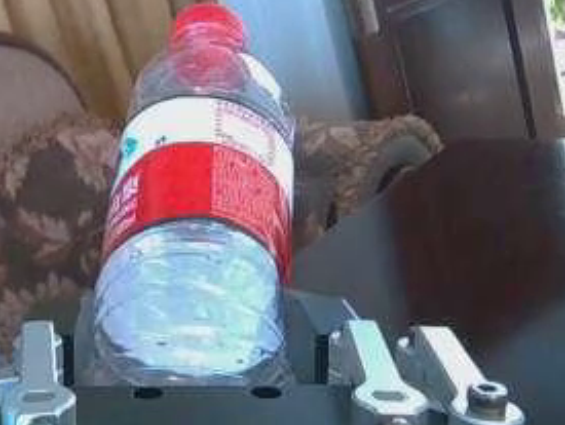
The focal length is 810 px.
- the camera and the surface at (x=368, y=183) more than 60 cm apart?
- Yes
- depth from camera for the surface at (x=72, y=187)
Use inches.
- About 65.1 in
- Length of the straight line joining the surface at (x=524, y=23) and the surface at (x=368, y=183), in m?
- About 1.501 m
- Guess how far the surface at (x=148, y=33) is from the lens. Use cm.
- About 281.9 cm
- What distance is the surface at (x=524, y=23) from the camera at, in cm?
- About 269.3 cm
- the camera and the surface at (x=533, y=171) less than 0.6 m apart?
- No
